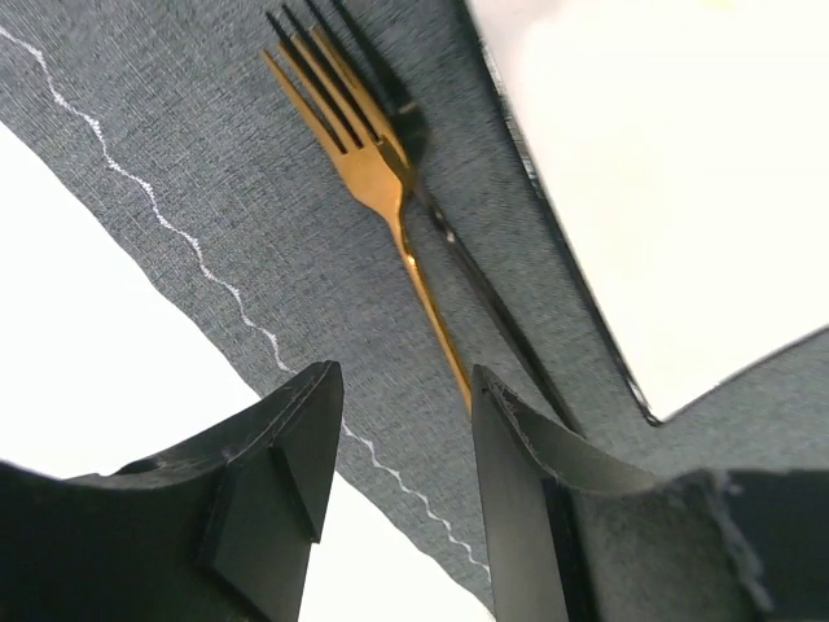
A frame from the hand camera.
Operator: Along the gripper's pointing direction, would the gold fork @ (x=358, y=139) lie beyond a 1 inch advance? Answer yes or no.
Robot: yes
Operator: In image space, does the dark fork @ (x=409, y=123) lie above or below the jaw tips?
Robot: above
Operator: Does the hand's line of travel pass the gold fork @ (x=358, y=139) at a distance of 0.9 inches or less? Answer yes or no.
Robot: no
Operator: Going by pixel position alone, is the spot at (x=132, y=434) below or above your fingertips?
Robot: below
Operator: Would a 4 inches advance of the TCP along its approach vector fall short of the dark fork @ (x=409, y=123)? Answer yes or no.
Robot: no
